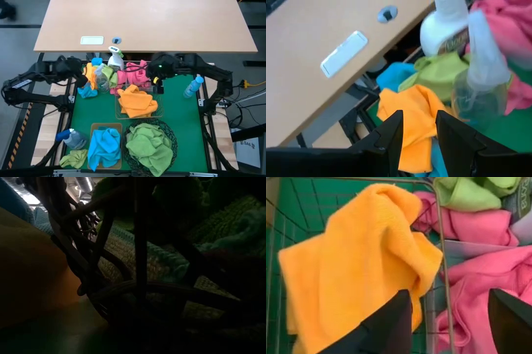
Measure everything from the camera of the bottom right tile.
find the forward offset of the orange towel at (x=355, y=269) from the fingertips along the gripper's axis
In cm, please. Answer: Approx. 19.1 cm
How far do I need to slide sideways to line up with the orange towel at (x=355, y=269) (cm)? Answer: Left by 9.0 cm
